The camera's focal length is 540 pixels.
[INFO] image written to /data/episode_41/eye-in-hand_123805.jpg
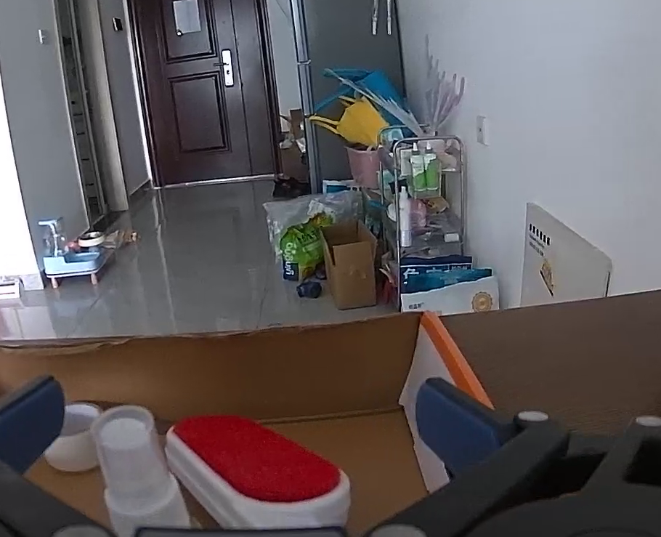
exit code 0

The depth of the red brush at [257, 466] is 0.24 m.
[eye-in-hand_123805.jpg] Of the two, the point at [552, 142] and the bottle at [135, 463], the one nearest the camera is the bottle at [135, 463].
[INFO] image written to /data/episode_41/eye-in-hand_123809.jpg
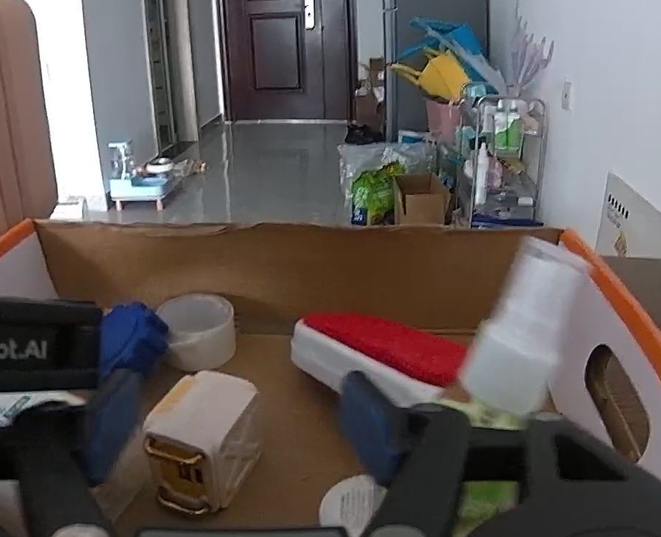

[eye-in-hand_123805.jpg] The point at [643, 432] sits 0.08 m from the camera.
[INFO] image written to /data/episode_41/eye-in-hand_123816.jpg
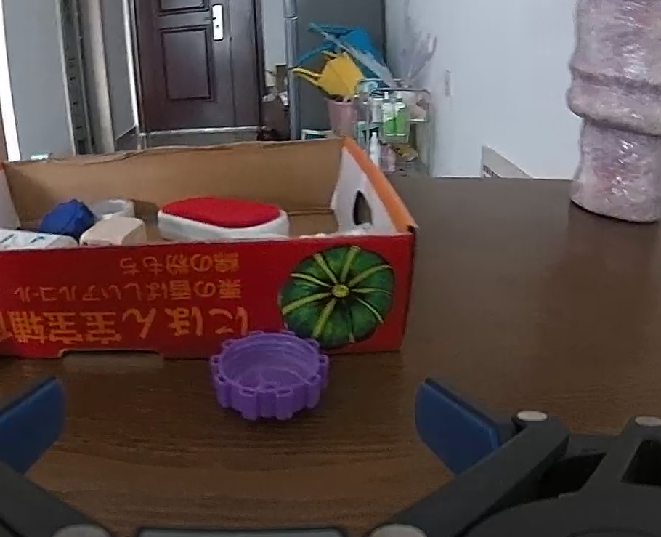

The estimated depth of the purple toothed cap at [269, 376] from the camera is 0.25 m.
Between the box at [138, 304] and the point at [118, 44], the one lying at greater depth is the point at [118, 44].
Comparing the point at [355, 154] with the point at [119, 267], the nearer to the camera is the point at [119, 267].
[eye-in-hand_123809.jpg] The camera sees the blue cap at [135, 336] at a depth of 0.26 m.
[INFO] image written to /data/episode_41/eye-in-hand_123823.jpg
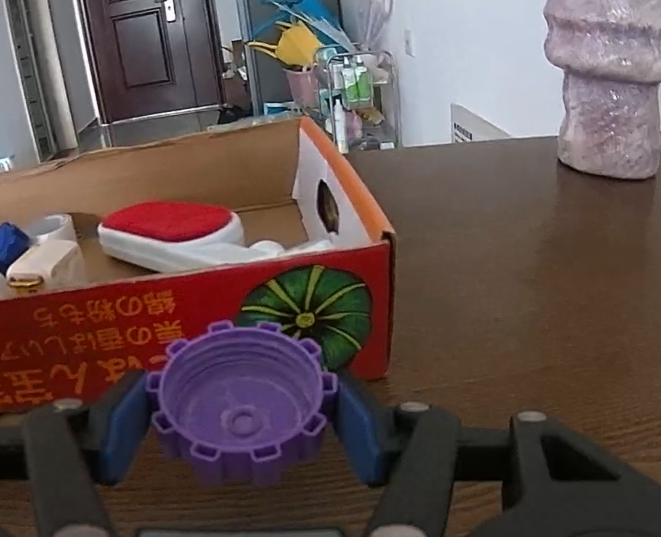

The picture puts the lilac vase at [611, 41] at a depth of 0.39 m.
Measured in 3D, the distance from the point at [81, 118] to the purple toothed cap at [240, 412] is 4.59 m.
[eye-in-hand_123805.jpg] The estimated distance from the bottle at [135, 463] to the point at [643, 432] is 0.12 m.
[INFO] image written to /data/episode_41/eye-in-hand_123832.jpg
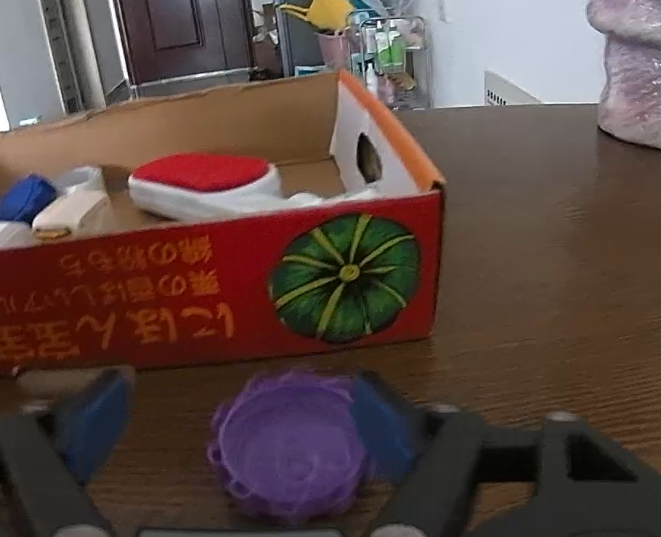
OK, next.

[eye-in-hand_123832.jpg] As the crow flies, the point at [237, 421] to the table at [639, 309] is 0.21 m.
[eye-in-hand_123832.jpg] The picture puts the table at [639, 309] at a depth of 0.24 m.
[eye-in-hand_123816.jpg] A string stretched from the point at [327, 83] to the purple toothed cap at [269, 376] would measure 2.59 m.
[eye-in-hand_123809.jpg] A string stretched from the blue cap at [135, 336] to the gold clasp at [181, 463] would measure 0.09 m.
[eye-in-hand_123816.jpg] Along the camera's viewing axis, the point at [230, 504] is 0.20 m out.
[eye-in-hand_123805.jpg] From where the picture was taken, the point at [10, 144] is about 2.30 m away.
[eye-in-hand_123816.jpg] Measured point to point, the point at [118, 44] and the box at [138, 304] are 4.51 m apart.
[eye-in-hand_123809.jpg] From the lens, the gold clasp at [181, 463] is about 0.19 m away.
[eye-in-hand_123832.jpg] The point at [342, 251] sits 0.20 m from the camera.
